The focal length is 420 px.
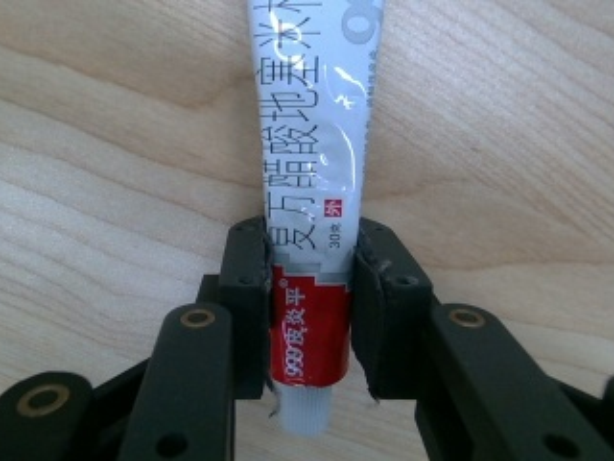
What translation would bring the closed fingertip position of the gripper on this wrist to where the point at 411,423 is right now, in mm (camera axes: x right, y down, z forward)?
(33, 52, 19)

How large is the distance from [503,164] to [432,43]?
34 mm

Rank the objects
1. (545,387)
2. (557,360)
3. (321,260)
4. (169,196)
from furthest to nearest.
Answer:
(557,360) → (169,196) → (321,260) → (545,387)

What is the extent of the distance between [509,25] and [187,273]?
0.317 feet

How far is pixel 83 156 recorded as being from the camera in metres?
0.098

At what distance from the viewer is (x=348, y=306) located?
8.4cm

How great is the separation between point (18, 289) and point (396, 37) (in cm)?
11.6

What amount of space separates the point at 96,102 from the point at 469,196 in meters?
0.093

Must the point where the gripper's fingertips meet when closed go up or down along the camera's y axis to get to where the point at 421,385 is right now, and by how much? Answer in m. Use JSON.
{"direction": "down", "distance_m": 0.019}

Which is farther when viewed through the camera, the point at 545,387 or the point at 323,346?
the point at 323,346

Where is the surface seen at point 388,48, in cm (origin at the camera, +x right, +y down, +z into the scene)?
(1.8, -4.1, 9.5)

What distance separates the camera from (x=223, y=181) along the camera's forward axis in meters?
0.102

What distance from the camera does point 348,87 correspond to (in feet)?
0.230

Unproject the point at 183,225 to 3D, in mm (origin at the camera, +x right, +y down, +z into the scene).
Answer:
(-32, -1, 105)

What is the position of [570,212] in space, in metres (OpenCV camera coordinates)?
(0.067, -0.005, 0.112)

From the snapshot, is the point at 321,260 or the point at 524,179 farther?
the point at 524,179

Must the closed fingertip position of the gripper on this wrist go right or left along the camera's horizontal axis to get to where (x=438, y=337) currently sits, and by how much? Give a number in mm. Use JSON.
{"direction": "right", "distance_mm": 21}

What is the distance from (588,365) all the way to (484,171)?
0.070 m

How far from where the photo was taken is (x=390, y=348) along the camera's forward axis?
75 mm

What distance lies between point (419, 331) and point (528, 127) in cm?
6.1

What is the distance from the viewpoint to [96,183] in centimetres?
10.0

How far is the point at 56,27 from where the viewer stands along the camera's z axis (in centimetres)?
8.8

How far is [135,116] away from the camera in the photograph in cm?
9.5

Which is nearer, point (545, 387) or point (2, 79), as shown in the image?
point (545, 387)

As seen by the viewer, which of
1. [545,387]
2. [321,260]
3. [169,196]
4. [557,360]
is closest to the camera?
[545,387]

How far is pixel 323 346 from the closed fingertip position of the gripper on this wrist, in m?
0.033

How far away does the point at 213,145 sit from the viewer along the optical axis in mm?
99
